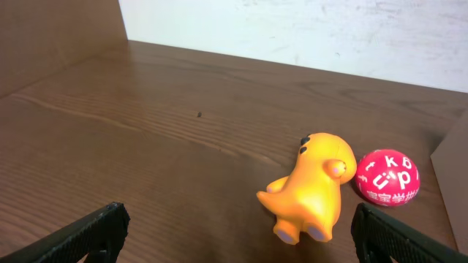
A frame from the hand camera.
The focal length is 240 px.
### Which of the two, the orange dinosaur at (301, 198) or the red ball at (387, 174), is closer to the fingers of the gripper?
the orange dinosaur

